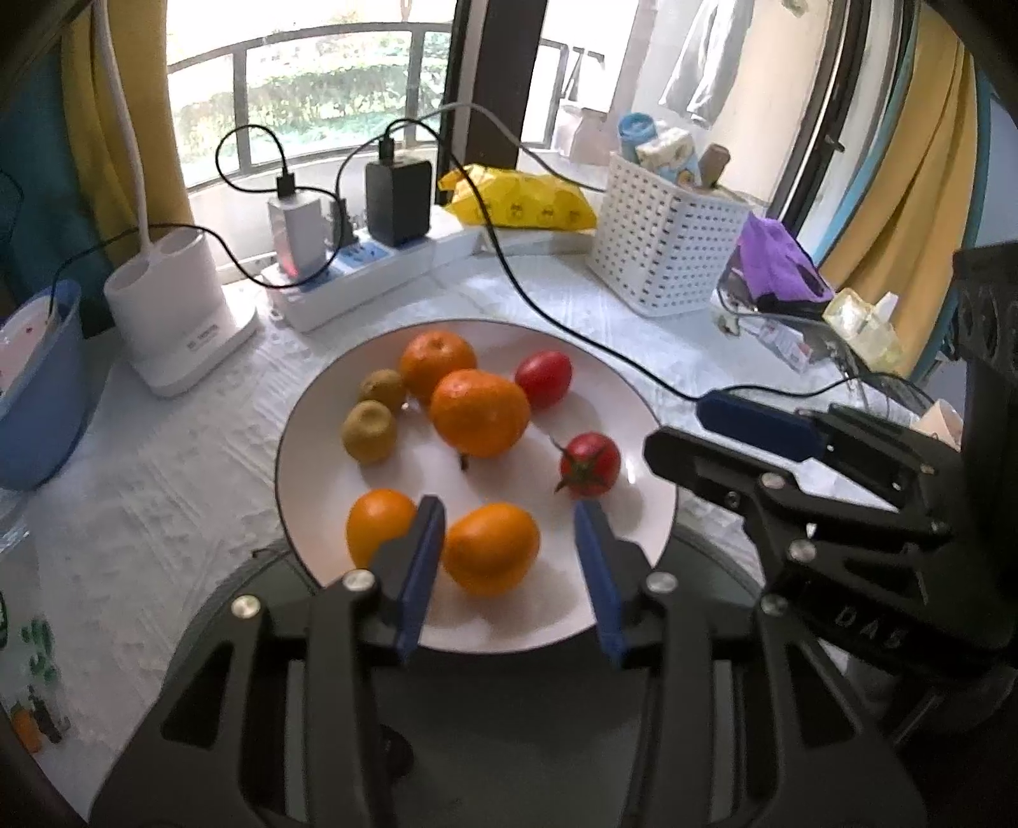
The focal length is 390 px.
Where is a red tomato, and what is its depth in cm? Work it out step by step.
Pixel: (542, 375)
Endpoints: (533, 355), (560, 400)
Size in pixels = √((560 - 533)² + (400 - 355)²) = 52 px
Physical size ≈ 2.7 cm
Distance from the camera = focal length × physical size / size in pixels = 390 × 2.7 / 52 = 20.2 cm
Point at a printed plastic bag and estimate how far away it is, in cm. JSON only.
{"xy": [517, 199], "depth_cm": 30.4}
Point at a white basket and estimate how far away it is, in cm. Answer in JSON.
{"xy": [666, 239], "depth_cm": 24.6}
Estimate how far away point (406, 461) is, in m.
0.179
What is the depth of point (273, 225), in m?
0.217
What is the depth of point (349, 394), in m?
0.185
